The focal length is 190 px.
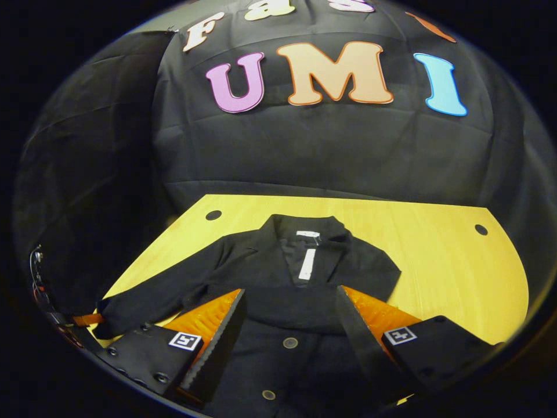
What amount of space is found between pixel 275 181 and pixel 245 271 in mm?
526

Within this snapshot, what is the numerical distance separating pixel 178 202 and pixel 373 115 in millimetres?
1131

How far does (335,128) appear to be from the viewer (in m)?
0.594

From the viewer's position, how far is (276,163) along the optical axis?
29.81 inches

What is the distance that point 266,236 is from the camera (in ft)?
1.418

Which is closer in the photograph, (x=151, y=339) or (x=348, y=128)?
(x=151, y=339)

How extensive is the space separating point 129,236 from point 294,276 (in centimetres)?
95.1

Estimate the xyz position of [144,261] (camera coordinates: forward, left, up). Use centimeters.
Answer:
(41.7, 37.9, -15.3)

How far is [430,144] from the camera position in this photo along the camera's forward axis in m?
0.458

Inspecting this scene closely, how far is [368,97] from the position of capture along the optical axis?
18.94 inches

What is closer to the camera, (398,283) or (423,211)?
(398,283)

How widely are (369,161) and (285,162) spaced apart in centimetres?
32.3

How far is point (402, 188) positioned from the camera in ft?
1.923

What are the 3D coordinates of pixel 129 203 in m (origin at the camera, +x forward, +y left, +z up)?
(0.783, 0.787, 0.059)

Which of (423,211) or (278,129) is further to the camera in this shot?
(278,129)

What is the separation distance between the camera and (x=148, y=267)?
0.394 meters

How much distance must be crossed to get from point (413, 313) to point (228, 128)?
0.912 metres

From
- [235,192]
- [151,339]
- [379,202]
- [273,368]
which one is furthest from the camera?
[235,192]

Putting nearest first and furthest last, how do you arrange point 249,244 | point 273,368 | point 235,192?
point 273,368
point 249,244
point 235,192

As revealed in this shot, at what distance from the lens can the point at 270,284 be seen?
0.320 metres

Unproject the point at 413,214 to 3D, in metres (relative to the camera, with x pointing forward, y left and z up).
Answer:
(0.453, -0.388, -0.007)

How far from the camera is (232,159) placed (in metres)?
0.823

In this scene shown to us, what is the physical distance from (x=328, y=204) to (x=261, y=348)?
0.475 metres
